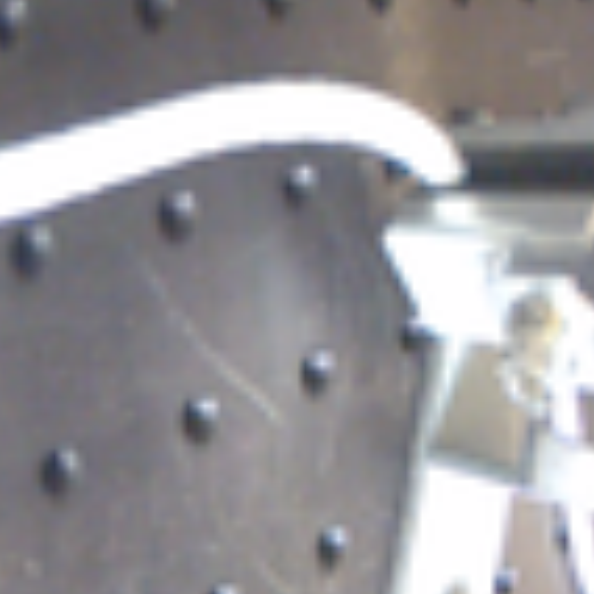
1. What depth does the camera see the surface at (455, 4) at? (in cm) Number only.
18.0
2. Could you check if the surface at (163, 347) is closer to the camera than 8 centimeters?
no
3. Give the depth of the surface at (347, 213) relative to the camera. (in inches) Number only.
6.3
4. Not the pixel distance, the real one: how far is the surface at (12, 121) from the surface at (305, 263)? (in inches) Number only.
2.2
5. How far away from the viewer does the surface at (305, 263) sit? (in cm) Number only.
15.5
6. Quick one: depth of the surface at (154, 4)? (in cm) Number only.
13.3
